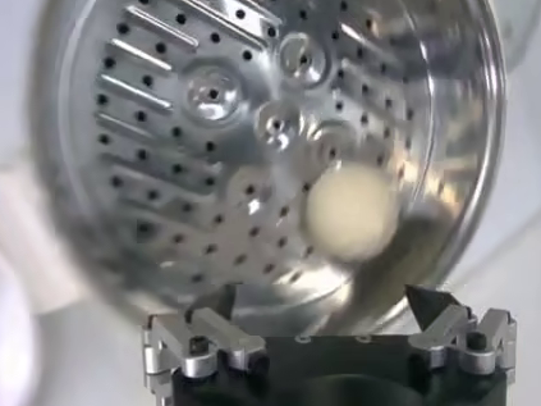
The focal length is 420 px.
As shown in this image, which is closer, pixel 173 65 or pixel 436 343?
pixel 436 343

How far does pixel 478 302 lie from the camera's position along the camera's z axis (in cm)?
54.7

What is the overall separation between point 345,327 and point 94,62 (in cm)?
24.2

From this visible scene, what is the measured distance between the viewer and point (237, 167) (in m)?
0.312

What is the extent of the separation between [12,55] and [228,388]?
37.3cm

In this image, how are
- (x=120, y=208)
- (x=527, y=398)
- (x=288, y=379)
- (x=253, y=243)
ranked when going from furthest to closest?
1. (x=527, y=398)
2. (x=253, y=243)
3. (x=120, y=208)
4. (x=288, y=379)

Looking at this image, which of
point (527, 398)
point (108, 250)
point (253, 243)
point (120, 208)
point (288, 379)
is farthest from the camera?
point (527, 398)

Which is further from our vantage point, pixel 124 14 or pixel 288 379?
pixel 124 14

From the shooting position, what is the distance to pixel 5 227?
0.749 ft

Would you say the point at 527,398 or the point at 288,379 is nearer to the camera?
the point at 288,379

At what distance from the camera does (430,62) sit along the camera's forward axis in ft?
1.092

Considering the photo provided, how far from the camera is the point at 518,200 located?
59.9 cm

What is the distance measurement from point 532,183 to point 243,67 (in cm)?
51.8

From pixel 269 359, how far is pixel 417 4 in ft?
0.932

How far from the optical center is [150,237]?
0.300 meters

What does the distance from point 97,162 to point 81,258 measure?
0.235 ft

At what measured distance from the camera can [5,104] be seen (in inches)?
15.24

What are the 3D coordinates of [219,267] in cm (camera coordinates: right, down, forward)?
(-3.8, 4.8, 31.9)

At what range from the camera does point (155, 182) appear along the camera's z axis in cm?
29.5

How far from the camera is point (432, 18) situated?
0.309 metres

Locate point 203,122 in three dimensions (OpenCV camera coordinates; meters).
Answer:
(-0.046, -0.056, 0.298)

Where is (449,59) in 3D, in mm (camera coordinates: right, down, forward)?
(140, -112, 317)

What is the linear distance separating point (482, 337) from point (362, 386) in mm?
55
